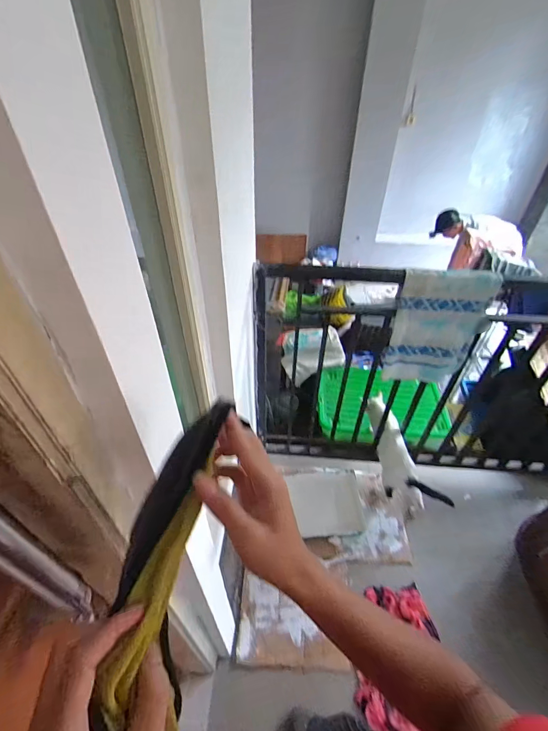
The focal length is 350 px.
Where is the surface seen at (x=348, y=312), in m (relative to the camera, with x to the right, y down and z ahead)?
(0.502, -0.354, 2.360)

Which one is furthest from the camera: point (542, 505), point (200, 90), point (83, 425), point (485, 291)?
point (542, 505)

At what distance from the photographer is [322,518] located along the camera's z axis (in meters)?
1.570

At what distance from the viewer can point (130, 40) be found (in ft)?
1.307

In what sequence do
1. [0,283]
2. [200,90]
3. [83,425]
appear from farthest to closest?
1. [200,90]
2. [83,425]
3. [0,283]

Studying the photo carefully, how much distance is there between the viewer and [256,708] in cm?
111.7

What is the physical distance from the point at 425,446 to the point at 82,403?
1.634m

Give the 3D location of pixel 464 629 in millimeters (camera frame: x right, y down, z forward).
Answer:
(742, 1028, 1371)

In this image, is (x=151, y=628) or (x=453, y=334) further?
(x=453, y=334)

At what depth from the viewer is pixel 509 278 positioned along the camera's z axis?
2.208 meters

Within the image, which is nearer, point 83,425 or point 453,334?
point 83,425

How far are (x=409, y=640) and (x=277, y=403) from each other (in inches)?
66.99

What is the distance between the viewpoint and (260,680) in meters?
1.149

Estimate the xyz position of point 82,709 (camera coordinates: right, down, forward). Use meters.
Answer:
(-0.115, 0.207, 0.213)

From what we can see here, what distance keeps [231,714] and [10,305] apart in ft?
4.694

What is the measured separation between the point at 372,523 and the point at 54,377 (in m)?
1.515

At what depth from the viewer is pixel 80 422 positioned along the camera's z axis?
31.7cm

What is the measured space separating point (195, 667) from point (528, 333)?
7.375 feet

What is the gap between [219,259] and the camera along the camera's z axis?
0.650 metres

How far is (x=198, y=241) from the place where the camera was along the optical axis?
24.67 inches

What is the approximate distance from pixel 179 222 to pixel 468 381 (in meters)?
2.539

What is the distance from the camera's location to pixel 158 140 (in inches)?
18.36
